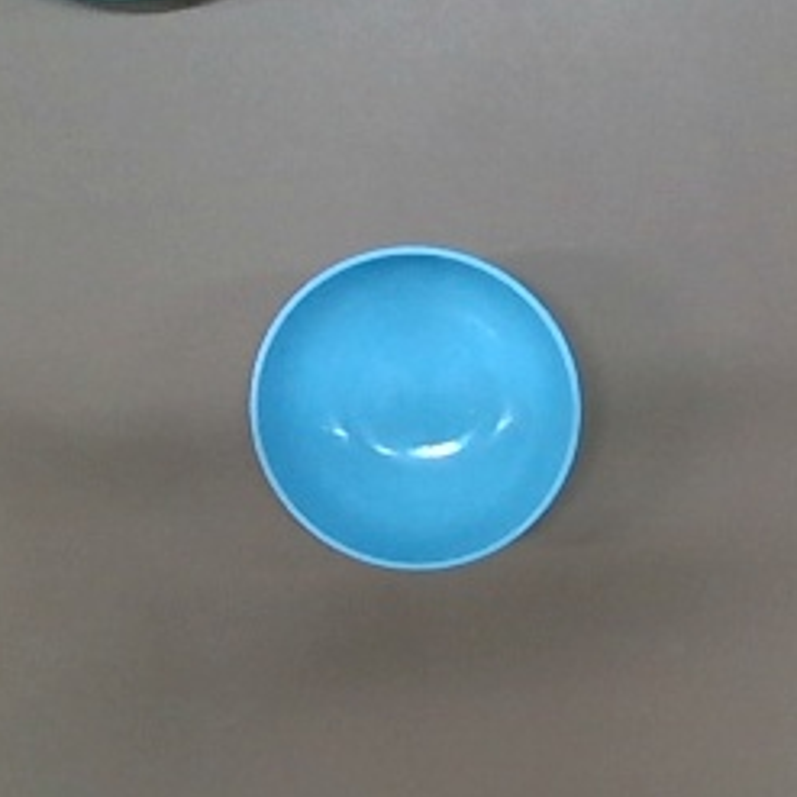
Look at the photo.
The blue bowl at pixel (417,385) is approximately 13.4 centimetres in width.
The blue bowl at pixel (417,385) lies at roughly 54.8 centimetres from the camera.
